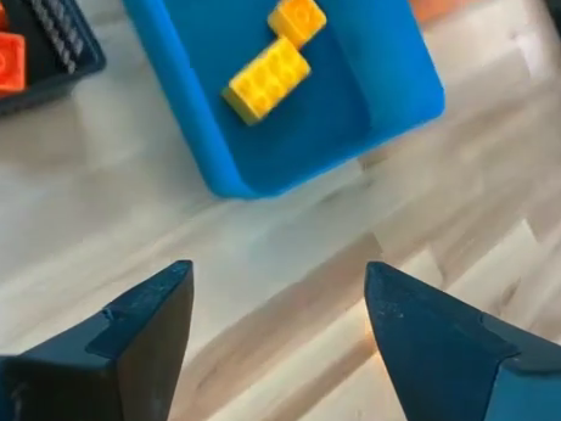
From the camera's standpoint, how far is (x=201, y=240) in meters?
0.270

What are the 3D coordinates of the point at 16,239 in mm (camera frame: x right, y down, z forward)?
(-155, 17, 218)

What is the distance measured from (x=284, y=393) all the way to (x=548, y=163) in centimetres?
40.1

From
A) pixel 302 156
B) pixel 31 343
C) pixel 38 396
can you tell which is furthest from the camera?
pixel 302 156

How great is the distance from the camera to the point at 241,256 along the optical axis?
28.2 centimetres

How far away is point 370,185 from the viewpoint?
345mm

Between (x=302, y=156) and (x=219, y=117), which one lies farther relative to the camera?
(x=302, y=156)

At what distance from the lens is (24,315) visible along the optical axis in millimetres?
216

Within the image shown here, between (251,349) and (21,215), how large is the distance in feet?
0.566

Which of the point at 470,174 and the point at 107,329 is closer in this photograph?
the point at 107,329

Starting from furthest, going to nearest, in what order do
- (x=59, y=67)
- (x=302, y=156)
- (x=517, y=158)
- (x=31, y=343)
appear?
(x=517, y=158), (x=302, y=156), (x=59, y=67), (x=31, y=343)

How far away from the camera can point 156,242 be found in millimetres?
255

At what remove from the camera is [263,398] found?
0.908 feet

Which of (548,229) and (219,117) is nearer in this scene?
(219,117)

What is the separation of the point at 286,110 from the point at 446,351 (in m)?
0.265

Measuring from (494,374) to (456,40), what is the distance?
44.0 centimetres

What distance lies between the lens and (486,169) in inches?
16.48

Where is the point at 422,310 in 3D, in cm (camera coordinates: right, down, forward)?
(2.8, 2.0, 8.0)

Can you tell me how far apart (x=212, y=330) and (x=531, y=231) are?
14.31 inches

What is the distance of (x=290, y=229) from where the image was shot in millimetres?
303

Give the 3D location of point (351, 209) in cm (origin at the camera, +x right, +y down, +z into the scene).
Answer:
(5.8, 0.0, 33.2)

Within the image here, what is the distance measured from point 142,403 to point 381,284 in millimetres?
59

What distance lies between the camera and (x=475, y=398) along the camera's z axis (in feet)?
0.216
